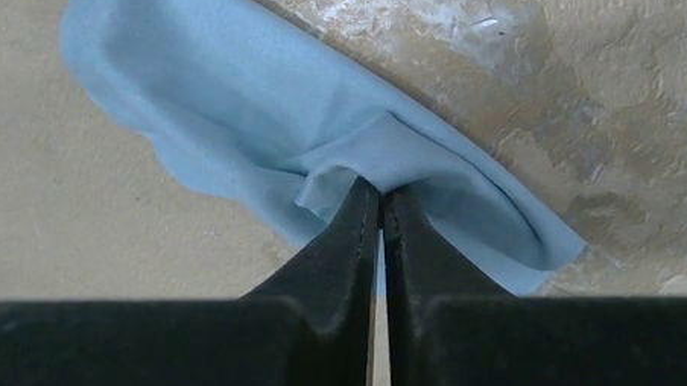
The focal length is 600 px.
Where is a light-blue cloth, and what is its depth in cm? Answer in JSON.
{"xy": [254, 113], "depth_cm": 15.5}
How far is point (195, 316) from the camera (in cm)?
3.4
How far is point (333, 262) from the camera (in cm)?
9.3
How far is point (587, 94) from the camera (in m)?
0.132
